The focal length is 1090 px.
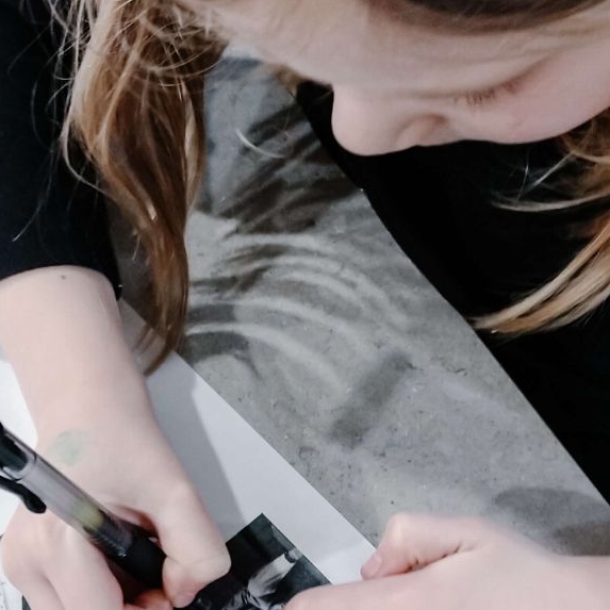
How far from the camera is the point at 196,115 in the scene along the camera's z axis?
54 centimetres

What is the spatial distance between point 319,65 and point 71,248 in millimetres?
191

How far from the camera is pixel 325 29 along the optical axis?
342 millimetres

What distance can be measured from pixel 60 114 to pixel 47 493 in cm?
25

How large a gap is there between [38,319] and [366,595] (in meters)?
0.19

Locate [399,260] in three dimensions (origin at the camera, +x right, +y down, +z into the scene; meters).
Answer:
(0.05, -0.02, 0.52)

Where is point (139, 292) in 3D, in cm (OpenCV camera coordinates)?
(-8, -1, 52)

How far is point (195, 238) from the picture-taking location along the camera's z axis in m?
0.53

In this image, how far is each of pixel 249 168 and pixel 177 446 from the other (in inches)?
5.9

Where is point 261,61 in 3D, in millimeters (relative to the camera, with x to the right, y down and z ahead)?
(-22, -124, 566)

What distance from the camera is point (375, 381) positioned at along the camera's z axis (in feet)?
1.62

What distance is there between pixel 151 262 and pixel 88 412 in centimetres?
9

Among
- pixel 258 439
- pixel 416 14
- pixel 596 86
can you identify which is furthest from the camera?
pixel 258 439

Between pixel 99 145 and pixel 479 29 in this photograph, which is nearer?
pixel 479 29

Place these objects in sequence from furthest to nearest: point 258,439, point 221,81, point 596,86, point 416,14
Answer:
point 221,81
point 258,439
point 596,86
point 416,14

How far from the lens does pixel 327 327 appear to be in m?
0.51

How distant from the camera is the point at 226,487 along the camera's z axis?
1.55ft

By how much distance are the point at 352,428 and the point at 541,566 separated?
0.34 feet

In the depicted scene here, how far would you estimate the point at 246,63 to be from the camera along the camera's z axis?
22.9 inches

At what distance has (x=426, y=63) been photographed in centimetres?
35

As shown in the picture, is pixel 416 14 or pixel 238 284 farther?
pixel 238 284

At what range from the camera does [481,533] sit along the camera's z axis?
44 centimetres

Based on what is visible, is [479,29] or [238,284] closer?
[479,29]
